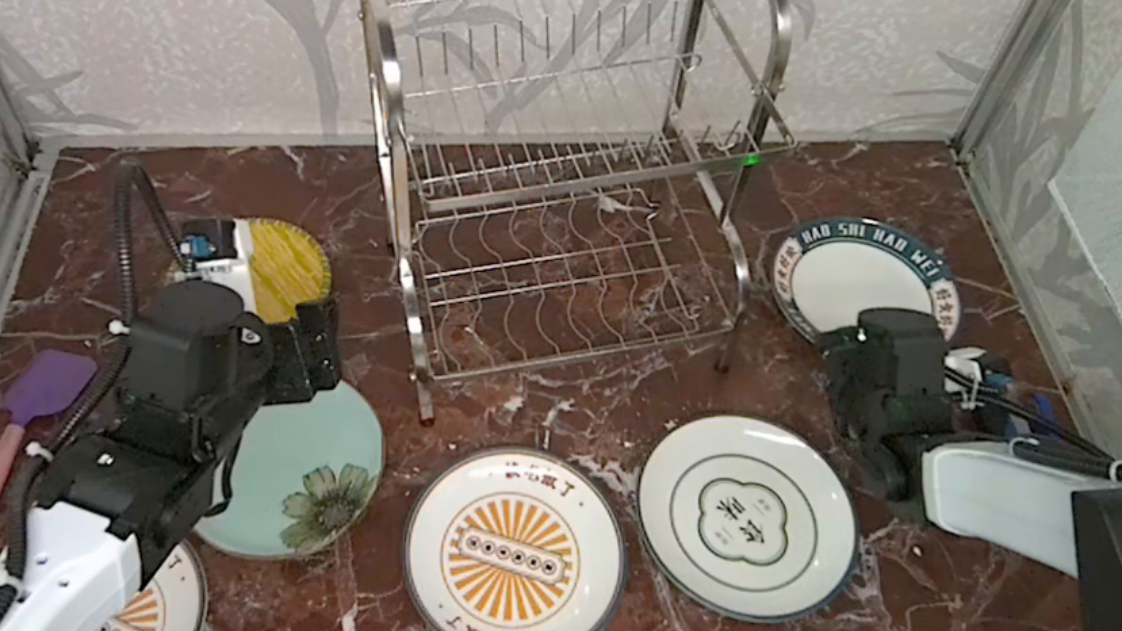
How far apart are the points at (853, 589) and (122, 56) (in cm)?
96.1
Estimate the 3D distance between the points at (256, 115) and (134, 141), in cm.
15.8
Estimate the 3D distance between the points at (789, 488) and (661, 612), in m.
0.177
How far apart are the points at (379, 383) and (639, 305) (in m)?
0.295
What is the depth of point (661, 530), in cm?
90.6
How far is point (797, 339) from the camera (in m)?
1.041
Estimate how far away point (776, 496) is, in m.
0.939
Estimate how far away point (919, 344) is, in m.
0.741
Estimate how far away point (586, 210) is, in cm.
118.5
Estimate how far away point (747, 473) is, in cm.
95.5
